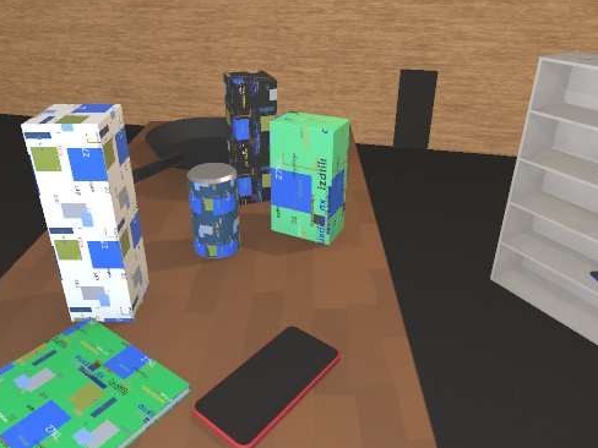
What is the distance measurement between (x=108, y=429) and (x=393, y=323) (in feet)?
1.032

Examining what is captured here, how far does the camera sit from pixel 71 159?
46.4 centimetres

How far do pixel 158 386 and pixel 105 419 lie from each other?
53mm

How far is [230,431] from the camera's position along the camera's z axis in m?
0.429

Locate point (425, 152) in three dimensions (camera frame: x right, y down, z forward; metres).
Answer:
(0.740, -0.422, 2.842)

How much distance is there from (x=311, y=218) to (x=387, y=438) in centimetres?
33.9

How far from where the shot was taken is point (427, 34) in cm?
259.0

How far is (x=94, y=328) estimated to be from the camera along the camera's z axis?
53.8 cm

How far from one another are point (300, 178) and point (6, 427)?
0.438m

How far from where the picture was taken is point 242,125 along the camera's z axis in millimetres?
757

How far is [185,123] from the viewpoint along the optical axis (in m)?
1.104

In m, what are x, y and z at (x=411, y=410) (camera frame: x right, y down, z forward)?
(0.104, 0.173, 0.462)

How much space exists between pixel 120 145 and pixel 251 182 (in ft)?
1.052

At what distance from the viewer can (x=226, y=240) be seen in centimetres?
66.5

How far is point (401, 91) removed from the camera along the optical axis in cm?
272.2

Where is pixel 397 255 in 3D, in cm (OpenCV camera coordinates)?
(37.6, 11.7, 187.6)

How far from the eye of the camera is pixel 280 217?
0.731 meters
